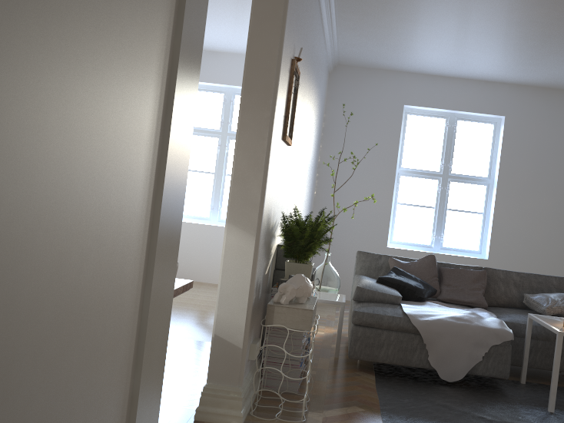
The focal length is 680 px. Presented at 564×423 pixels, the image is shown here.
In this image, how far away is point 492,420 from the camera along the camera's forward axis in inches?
149

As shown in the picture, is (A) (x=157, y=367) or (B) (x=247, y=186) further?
(B) (x=247, y=186)

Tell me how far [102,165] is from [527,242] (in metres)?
7.76

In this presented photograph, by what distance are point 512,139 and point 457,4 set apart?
3.08 m

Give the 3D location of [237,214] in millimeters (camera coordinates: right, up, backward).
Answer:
(-213, -15, -3325)

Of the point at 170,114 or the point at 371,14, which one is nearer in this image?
the point at 170,114

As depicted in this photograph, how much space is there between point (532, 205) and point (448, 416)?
475 centimetres

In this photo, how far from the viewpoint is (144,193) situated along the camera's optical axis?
100 cm

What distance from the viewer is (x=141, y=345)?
41.7 inches

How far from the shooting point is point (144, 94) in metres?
0.94

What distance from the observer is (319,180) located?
815cm

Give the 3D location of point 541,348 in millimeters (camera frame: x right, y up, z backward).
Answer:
(1894, -1000, -4892)

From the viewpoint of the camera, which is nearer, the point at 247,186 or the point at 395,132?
the point at 247,186

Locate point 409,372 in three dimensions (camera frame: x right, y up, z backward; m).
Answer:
(0.90, -1.13, -4.74)

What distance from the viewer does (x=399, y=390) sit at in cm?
424

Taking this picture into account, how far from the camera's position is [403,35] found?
6.39m

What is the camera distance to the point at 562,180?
7.87 meters

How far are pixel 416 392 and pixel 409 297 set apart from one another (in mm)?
1043

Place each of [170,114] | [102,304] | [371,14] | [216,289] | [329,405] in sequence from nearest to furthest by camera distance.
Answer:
[102,304] → [170,114] → [329,405] → [371,14] → [216,289]

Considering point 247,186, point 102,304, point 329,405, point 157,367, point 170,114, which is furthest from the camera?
point 329,405

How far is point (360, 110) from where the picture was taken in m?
8.10

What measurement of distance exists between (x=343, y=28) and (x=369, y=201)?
7.76ft

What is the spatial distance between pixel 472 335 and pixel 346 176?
388 centimetres
